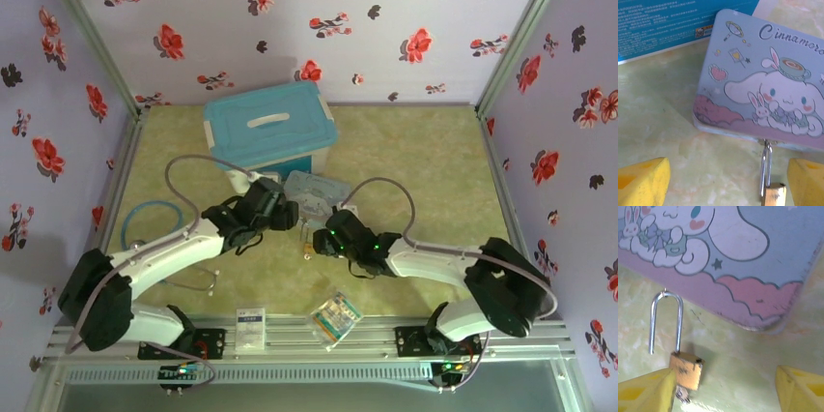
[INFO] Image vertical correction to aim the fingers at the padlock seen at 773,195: Down.
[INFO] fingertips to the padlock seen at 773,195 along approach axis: 2 inches.
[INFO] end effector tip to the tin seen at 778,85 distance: 4 inches.
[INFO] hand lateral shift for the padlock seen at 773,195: 2 inches right.
